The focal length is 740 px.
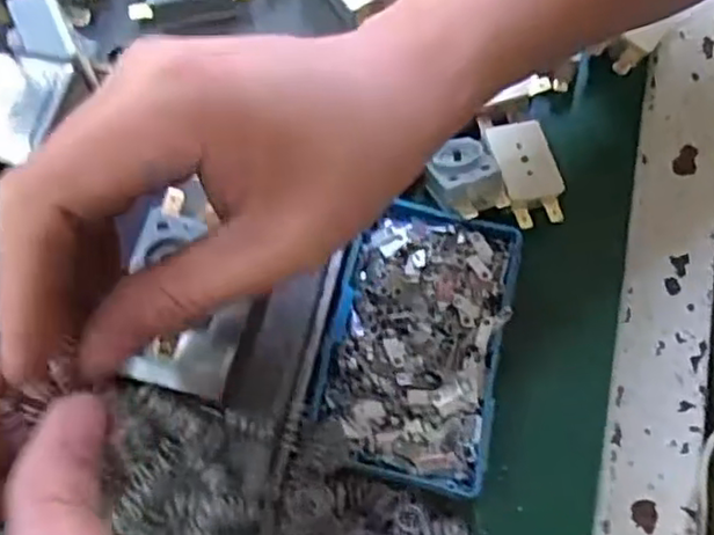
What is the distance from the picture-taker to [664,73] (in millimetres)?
370

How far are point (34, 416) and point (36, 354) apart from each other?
0.052 ft

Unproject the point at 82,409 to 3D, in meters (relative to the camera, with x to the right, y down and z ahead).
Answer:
(-0.064, 0.033, 0.175)

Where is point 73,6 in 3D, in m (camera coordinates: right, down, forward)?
(-0.128, -0.119, 0.335)

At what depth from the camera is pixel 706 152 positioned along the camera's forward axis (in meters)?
0.353

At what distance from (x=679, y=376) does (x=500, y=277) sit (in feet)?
0.295

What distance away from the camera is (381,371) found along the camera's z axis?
0.994ft

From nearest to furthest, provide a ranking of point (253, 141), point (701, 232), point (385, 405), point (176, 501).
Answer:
point (253, 141)
point (176, 501)
point (385, 405)
point (701, 232)

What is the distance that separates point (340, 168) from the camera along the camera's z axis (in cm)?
18.7

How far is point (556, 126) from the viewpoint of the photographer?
1.137 feet

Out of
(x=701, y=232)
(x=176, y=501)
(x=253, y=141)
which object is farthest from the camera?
(x=701, y=232)

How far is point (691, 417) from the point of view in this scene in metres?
0.313

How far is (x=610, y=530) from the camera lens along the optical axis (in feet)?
0.977

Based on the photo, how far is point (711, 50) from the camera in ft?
1.233

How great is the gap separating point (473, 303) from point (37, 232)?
19.1 cm

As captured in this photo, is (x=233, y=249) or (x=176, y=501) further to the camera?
(x=176, y=501)

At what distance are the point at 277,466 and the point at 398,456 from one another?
0.155 ft

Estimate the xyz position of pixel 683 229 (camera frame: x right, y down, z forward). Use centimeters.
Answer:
(15.0, -1.8, 34.1)

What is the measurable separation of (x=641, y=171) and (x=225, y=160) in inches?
9.66

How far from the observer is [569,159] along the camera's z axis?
340 mm

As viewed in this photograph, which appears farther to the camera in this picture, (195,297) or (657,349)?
(657,349)

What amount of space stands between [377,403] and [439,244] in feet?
0.238

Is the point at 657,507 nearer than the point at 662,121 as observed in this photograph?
Yes
